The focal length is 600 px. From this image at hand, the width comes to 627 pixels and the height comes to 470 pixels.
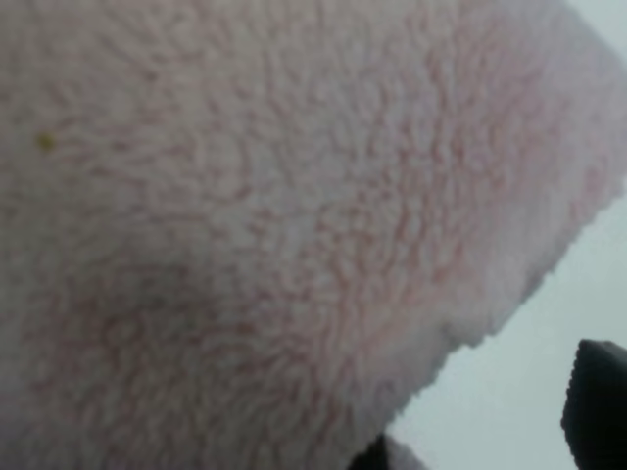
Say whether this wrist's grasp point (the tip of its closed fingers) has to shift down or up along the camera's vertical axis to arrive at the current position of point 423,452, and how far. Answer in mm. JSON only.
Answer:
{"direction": "down", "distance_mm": 26}

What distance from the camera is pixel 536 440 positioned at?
160 millimetres

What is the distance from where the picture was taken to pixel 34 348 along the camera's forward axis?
0.110 m

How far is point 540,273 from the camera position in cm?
14.9

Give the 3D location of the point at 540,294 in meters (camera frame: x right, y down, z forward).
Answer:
(0.056, 0.015, 0.151)

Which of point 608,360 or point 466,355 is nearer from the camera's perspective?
point 608,360

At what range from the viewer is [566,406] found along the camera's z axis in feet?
0.406

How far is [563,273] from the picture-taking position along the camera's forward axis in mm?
151

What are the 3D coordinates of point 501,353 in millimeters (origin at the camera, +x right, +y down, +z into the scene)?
(47, 30, 152)

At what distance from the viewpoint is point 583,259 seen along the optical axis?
0.495 feet

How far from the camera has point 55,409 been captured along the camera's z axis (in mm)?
107

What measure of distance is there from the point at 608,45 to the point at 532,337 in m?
0.072

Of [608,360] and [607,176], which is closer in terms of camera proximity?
[608,360]

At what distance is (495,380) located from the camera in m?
0.153

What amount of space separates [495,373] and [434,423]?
0.020 m

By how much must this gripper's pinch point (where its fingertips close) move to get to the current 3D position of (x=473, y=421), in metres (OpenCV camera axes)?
(0.038, 0.018, 0.034)

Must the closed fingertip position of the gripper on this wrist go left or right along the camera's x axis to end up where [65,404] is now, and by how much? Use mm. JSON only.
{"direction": "left", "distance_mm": 48}

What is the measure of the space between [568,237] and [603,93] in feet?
0.115

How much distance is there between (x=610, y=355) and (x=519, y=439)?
5.8 cm

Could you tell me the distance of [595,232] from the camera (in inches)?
5.92

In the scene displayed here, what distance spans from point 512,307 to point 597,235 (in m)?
0.028

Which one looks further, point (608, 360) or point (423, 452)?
point (423, 452)

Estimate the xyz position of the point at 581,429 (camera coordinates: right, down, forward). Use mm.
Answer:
(51, 37, 116)

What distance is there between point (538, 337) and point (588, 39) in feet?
0.238

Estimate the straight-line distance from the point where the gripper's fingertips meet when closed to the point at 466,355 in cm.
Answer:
4.6
